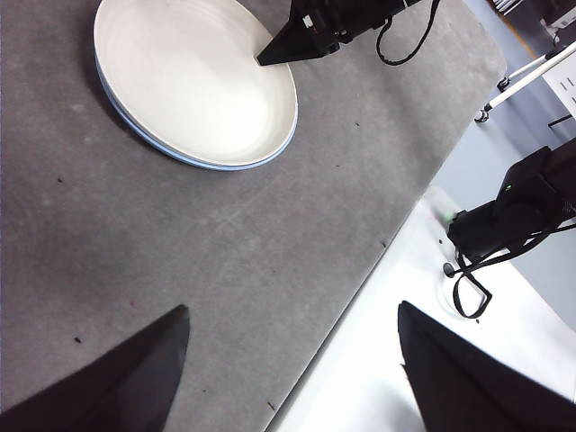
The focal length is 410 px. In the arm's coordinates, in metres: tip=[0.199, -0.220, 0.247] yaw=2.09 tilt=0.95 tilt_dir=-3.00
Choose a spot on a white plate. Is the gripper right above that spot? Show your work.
White plate: at (183, 76)
Going straight down, the gripper lands at: (156, 389)
Gap right in the picture ≈ -0.023 m (as if seen from straight overhead; perspective puts the point's pixel right of the landing spot)
Gap up in the picture ≈ 0.283 m
Picture right, in the arm's axes = (cos(yaw), sin(yaw)) = (cos(2.09), sin(2.09)) = (-0.496, 0.868)
Picture up, in the arm's axes = (-sin(yaw), cos(yaw)) = (-0.868, -0.496)
Move = gap right × picture right + gap up × picture up = -0.023 × (-0.496, 0.868) + 0.283 × (-0.868, -0.496) = (-0.234, -0.160) m
Goal = tip + move = (0.199, -0.220) + (-0.234, -0.160) = (-0.035, -0.380) m
Distance to move = √((-0.234)² + (-0.160)²) = 0.283 m
Lined up (within 0.02 m)? 0.283 ≥ 0.02, so no
